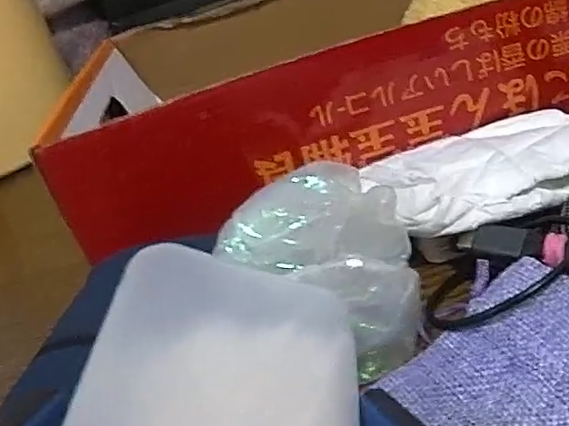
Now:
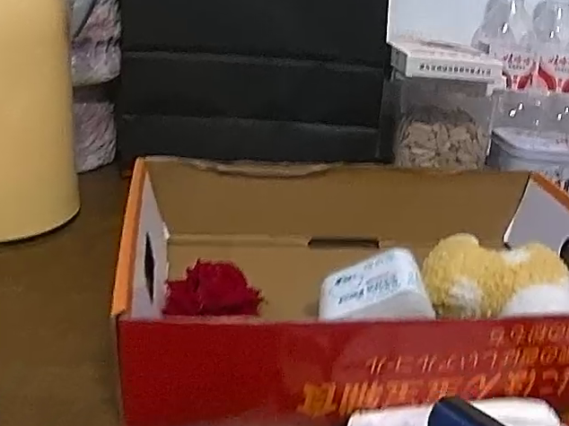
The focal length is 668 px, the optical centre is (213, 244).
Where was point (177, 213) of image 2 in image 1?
[159, 77]
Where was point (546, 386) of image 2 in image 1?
[557, 92]
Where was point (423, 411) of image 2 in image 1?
[405, 156]
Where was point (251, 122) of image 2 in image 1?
out of view
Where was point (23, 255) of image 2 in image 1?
[35, 173]
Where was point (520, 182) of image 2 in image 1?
out of view
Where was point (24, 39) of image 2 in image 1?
out of view
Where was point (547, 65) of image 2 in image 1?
out of view
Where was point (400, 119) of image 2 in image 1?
out of view
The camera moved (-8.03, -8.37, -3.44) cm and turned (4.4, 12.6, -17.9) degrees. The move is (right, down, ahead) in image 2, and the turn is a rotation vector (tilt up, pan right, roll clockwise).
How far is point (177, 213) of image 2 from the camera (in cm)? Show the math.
Same point in image 1: (159, 77)
Lens distortion: small
With the camera's turn undone = (159, 77) rotated by (-4.4, -12.6, 17.9) degrees = (59, 94)
Parallax in y = 94 - 213 = -119 px
Pixels from centre = 94 - 244 = -150 px
Depth = (focal length * move down - pixels from centre * move ahead) / parallax = (668 * (-8.37) - (-150) * (-3.44)) / (-119) = (-5591.16 - 516) / (-119) = -6107.16 / (-119) = 51.3 cm
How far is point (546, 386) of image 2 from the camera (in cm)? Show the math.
Same point in image 1: (557, 92)
Lens distortion: too large to triangulate
Estimated depth ≈ 32.8 cm
